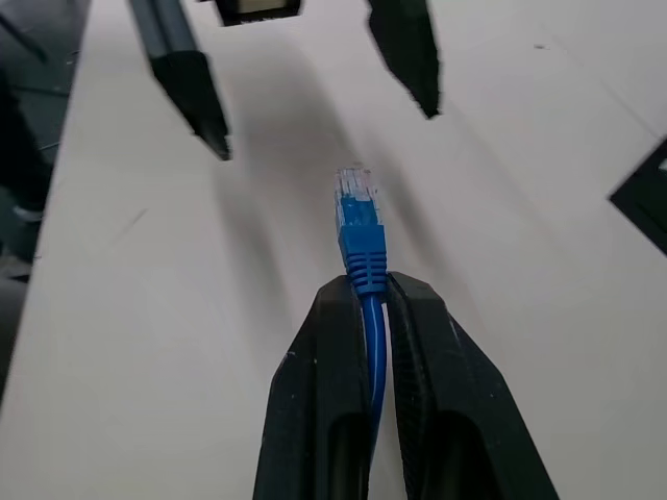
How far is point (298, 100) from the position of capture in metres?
0.262

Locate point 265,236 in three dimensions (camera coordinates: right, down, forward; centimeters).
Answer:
(-3.2, -0.7, 20.6)

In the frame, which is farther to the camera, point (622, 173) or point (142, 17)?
point (622, 173)

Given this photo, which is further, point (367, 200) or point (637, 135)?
point (637, 135)

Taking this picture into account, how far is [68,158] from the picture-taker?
22.7 centimetres

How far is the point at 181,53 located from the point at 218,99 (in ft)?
0.056

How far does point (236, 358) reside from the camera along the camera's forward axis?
6.77 inches

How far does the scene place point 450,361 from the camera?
6.6cm

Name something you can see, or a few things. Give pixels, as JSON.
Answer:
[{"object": "blue ethernet cable", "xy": [360, 224]}]

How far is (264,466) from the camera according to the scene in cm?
5.6

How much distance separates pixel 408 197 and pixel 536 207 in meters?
0.073

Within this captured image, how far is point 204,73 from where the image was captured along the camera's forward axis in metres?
0.129

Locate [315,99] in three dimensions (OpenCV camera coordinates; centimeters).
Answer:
(-0.9, -9.7, 26.4)

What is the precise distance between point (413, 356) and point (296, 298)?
0.406ft

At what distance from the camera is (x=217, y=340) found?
0.577ft

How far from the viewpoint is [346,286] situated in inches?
3.56

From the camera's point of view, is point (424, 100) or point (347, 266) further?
point (424, 100)

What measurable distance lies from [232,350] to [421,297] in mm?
116
